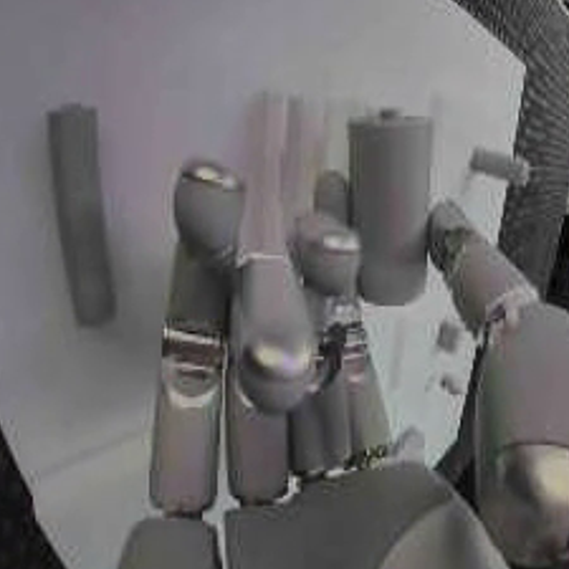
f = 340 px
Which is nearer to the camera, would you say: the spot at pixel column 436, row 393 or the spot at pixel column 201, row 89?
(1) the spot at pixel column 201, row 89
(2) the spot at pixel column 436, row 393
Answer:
(1) the spot at pixel column 201, row 89
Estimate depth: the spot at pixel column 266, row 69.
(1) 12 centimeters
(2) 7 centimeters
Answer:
(1) 12 centimeters
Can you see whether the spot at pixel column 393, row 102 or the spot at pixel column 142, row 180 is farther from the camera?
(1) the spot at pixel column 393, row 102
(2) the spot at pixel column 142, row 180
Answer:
(1) the spot at pixel column 393, row 102
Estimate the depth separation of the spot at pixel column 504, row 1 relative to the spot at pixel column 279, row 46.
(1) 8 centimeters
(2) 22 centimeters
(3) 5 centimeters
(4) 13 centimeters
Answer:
(1) 8 centimeters
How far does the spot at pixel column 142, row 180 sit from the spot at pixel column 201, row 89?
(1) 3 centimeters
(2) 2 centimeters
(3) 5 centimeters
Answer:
(1) 3 centimeters
